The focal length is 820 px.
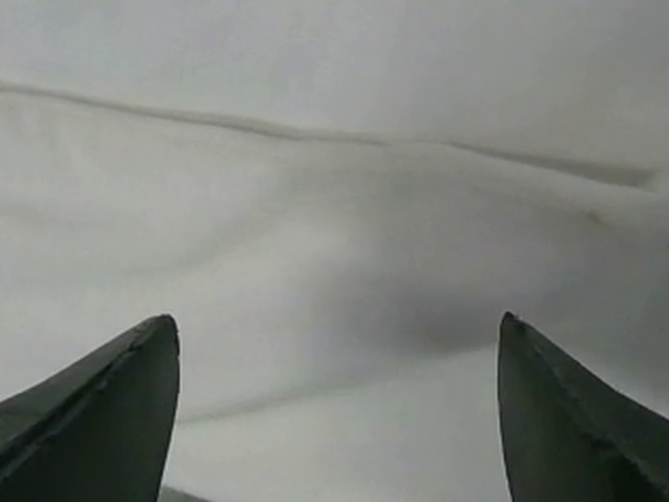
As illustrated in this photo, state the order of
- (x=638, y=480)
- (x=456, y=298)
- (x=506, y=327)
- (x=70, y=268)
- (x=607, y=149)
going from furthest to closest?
(x=70, y=268) > (x=456, y=298) > (x=607, y=149) > (x=506, y=327) > (x=638, y=480)

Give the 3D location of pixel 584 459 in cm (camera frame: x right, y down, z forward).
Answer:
(2.7, 2.2, 8.7)

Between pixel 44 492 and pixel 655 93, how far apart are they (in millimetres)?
131

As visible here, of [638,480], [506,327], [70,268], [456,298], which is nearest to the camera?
[638,480]

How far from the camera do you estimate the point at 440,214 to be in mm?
183

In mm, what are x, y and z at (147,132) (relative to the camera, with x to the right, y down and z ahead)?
(-44, -28, 195)

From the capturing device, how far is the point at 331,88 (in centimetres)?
17.8

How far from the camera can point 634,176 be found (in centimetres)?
16.8

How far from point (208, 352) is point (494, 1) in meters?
0.115

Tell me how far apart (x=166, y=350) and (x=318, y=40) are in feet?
0.245

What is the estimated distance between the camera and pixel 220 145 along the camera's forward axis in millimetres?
191

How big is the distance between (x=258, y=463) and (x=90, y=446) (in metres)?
0.131

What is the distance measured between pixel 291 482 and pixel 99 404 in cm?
13.2

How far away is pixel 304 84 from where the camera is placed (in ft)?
0.588

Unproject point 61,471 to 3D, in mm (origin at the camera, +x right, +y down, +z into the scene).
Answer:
(-31, 25, 94)

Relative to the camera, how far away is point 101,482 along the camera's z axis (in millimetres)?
108

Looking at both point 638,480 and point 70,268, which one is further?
point 70,268

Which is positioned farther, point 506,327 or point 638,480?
point 506,327

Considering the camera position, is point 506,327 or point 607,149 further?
point 607,149

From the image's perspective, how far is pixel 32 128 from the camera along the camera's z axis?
203mm

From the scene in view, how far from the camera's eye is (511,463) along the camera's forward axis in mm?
131

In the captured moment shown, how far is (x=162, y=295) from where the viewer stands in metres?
0.214
